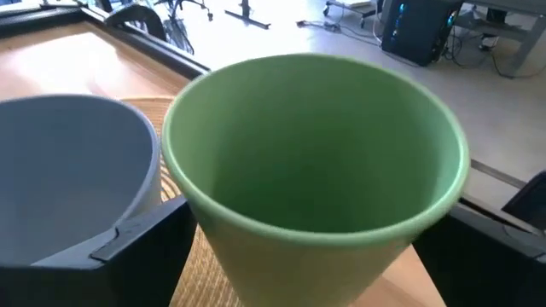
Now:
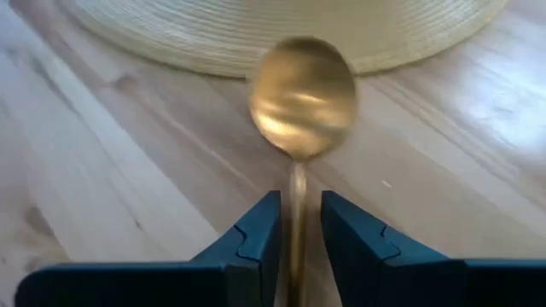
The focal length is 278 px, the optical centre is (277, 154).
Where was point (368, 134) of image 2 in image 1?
out of view
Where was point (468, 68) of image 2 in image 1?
out of view
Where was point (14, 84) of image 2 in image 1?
out of view
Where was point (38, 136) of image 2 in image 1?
out of view
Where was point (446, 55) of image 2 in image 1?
out of view
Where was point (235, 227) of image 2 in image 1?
on the gripper
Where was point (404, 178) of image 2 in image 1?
out of view
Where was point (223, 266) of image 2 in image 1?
on the gripper
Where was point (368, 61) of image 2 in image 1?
out of view
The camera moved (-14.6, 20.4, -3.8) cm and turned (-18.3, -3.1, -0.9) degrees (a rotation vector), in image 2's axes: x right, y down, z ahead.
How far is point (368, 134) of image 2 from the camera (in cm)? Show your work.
Match in image 1: out of view, so can't triangulate
Estimated depth ≈ 12.7 cm
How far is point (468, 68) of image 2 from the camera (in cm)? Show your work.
Match in image 1: out of view, so can't triangulate
Estimated depth ≈ 14.7 cm
